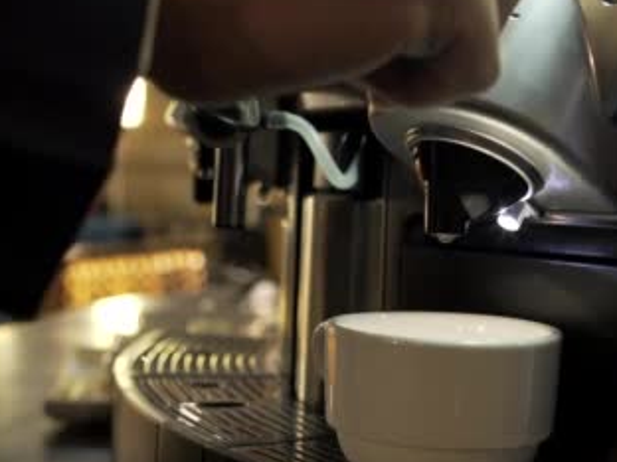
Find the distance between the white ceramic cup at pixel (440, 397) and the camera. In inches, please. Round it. Looking through the camera, the white ceramic cup at pixel (440, 397) is about 25 inches away.
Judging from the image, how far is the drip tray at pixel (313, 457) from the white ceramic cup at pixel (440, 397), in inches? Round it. The Euclidean distance from the drip tray at pixel (313, 457) to the white ceramic cup at pixel (440, 397) measures 4 inches.
